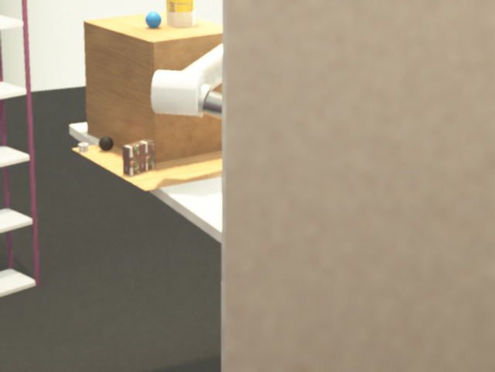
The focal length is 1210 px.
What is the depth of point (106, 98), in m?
3.303
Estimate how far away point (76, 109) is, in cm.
728.5
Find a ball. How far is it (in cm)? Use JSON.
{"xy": [106, 143], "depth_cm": 324.4}
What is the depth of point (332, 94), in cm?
266.7
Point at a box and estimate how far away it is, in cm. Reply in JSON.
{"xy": [138, 156], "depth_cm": 306.8}
